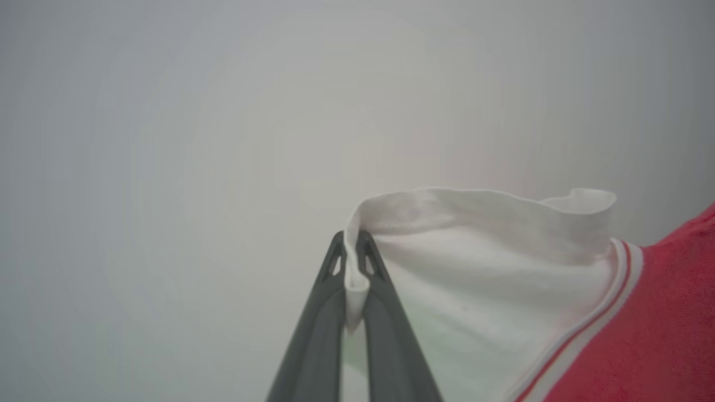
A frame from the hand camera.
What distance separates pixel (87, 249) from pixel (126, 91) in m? 0.178 metres.
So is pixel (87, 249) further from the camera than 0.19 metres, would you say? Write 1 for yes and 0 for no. 1
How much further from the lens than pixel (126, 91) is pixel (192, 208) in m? 0.047 metres.
